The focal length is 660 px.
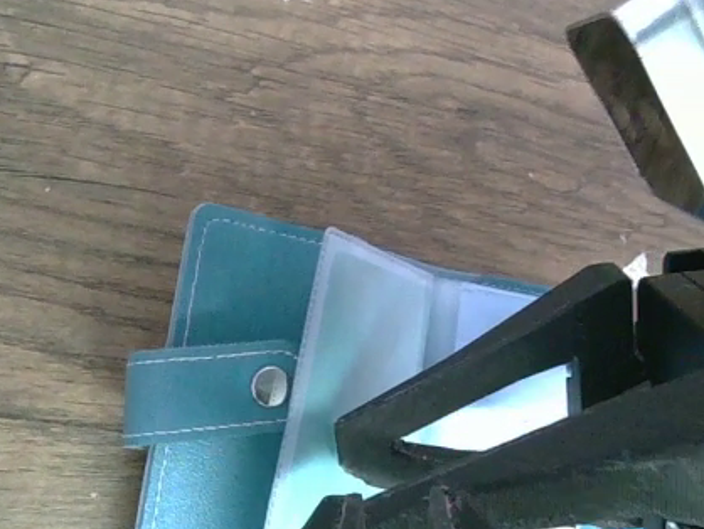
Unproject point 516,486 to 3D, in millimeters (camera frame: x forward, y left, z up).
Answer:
(100, -26, -35)

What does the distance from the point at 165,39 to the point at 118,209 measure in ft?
0.170

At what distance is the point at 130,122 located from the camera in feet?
0.620

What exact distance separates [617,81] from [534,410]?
110 millimetres

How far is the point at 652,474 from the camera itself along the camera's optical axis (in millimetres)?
90

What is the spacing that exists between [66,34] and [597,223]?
187mm

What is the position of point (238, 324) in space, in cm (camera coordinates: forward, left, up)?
(16.8, 2.8, -1.5)

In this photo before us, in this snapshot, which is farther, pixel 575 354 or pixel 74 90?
pixel 74 90

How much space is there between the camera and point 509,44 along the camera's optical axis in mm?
241

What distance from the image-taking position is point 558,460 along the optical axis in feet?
0.323

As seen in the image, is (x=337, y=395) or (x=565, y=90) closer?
(x=337, y=395)

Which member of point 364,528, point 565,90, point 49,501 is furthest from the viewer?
point 565,90

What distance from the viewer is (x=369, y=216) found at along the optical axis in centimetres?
21.2

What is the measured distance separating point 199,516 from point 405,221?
0.357ft

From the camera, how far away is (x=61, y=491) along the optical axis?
171 mm

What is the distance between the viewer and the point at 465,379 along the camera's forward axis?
15.1 centimetres

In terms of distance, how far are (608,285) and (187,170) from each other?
11.9 cm

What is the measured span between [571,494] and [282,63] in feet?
0.516

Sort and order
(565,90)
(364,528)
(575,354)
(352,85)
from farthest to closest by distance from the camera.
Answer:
(565,90)
(352,85)
(575,354)
(364,528)

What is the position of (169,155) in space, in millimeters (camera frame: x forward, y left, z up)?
(192, 52, 31)

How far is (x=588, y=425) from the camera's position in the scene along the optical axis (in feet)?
0.334

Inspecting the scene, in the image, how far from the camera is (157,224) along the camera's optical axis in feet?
0.618

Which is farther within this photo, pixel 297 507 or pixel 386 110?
pixel 386 110
